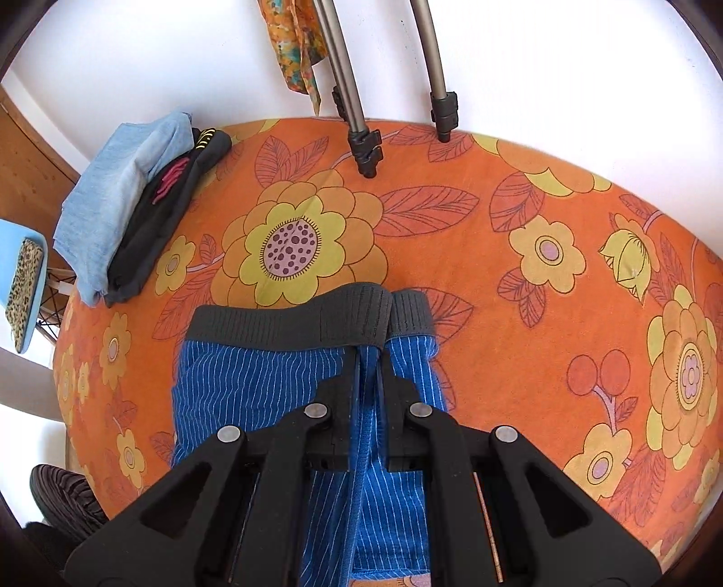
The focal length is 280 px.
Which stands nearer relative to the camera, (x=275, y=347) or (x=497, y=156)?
(x=275, y=347)

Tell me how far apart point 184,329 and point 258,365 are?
0.122 metres

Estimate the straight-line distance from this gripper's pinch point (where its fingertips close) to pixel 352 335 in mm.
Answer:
21

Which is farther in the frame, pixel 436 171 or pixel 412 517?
pixel 436 171

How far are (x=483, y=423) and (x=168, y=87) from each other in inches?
24.13

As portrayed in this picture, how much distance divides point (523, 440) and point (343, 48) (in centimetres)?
22.1

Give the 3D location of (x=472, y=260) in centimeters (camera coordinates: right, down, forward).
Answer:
(8.0, -1.8, 19.3)

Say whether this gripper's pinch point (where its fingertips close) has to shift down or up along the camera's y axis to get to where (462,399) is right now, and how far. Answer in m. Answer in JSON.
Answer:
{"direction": "down", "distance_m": 0.036}

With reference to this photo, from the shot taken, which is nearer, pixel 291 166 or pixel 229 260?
pixel 229 260

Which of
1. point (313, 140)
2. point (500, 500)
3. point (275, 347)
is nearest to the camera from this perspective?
point (500, 500)

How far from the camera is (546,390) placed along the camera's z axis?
0.147 m

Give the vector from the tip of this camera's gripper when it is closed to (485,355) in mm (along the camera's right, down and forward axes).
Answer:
(79, 10, 37)

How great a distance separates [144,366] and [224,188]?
9.02 inches

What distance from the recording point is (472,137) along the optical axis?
0.788 ft

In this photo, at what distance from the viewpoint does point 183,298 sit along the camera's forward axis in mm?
241

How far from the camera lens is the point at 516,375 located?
156 millimetres

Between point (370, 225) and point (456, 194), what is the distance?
7.8 cm

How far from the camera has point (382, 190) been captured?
0.770 feet

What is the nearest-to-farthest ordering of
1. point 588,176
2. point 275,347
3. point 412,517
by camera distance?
point 412,517 → point 275,347 → point 588,176

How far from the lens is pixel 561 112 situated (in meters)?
0.165

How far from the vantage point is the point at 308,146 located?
285 mm

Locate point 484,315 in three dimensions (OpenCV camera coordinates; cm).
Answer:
(8.2, 2.1, 17.6)

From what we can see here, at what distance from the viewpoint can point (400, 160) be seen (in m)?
0.245

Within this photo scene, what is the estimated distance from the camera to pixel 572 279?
169 mm

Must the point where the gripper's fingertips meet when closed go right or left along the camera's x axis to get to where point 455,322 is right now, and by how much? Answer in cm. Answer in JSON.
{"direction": "right", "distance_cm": 6.1}

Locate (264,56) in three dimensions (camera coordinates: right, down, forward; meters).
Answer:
(-0.116, -0.269, 0.228)

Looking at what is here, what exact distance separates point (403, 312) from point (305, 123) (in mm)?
289
